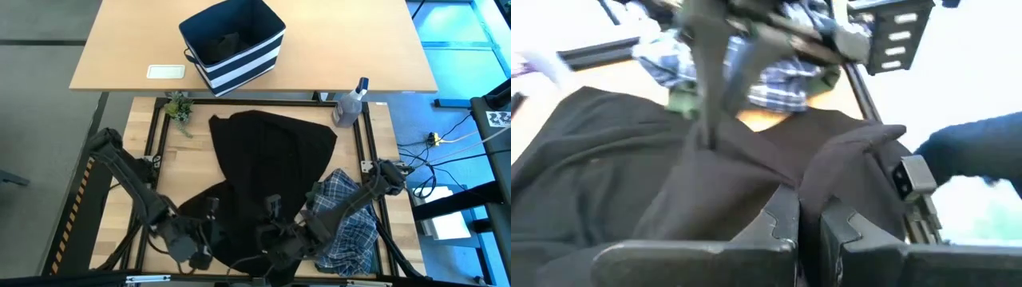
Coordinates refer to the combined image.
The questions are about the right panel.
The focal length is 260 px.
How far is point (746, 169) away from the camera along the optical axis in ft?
0.504

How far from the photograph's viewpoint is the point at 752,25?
16.4 centimetres

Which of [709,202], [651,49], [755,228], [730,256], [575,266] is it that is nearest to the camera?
[730,256]

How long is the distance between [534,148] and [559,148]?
61 mm

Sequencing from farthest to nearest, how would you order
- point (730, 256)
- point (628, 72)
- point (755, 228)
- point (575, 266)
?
point (628, 72) > point (575, 266) > point (755, 228) > point (730, 256)

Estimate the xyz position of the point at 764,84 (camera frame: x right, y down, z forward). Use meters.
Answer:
(-0.007, -0.099, 0.419)

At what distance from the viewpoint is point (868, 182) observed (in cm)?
35.8

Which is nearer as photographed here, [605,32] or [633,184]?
[633,184]

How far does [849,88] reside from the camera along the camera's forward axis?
1.533 feet

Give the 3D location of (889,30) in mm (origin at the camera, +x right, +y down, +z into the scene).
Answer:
(288, -279, 614)

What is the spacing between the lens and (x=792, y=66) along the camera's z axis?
425 mm

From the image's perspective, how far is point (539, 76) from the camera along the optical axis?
1.797 ft

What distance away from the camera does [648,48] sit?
1.526 feet

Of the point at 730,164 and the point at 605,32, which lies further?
the point at 605,32

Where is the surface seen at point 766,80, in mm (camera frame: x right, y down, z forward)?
(-4, -107, 418)

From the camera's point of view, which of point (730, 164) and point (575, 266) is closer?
point (730, 164)

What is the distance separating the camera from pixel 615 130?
1.568ft

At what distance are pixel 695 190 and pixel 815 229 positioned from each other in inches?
4.27

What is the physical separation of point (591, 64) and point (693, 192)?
0.646 meters

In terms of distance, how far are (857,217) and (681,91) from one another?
469 mm

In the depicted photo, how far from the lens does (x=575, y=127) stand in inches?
20.02

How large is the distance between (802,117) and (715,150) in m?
0.292

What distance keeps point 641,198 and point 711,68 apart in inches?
12.61
